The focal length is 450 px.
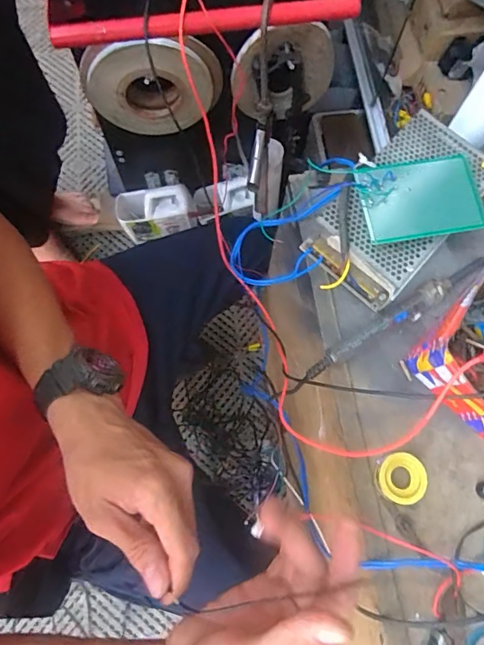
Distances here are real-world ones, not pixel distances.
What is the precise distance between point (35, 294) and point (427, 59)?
853 mm

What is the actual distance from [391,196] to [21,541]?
496 mm

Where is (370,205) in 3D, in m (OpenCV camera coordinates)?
(0.126, -0.115, 0.440)

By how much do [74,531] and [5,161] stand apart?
0.842m

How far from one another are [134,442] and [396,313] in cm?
29.2

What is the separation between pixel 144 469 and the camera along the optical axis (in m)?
0.320

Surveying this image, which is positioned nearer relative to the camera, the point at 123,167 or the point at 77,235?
the point at 123,167

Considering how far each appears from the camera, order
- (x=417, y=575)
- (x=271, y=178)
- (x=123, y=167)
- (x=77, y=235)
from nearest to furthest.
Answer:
(x=417, y=575) < (x=271, y=178) < (x=123, y=167) < (x=77, y=235)

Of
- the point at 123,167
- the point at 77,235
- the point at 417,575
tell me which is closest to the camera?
the point at 417,575

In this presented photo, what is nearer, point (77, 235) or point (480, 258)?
point (480, 258)

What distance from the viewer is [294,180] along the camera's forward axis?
0.525 metres

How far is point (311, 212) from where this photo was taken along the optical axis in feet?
1.641

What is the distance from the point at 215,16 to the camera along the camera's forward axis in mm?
494

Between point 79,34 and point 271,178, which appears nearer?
point 79,34

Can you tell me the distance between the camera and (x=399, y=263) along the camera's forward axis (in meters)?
0.443

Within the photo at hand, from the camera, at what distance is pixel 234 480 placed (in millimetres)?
1043

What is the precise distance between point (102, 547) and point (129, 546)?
26.1 cm

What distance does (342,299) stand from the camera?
0.491 m

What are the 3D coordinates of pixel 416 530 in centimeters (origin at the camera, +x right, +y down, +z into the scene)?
(16.8, 20.0, 43.1)

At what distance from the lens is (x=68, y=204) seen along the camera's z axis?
118.6cm

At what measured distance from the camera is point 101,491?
1.070ft

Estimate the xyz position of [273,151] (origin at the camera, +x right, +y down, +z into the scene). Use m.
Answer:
(0.051, -0.275, 0.724)

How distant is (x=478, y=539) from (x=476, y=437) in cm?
9.7
